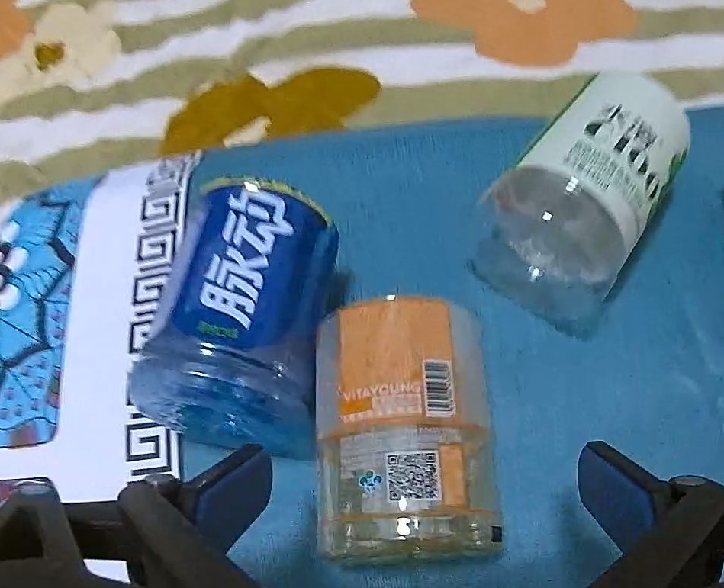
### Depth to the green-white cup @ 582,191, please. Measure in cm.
about 19.2 cm

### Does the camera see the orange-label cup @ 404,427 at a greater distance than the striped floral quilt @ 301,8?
no

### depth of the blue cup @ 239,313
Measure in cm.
about 18.1 cm

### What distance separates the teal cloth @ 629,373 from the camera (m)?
about 0.218 m

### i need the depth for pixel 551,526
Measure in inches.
about 7.5 in

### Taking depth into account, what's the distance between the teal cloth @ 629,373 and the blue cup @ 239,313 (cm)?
about 15.7 cm

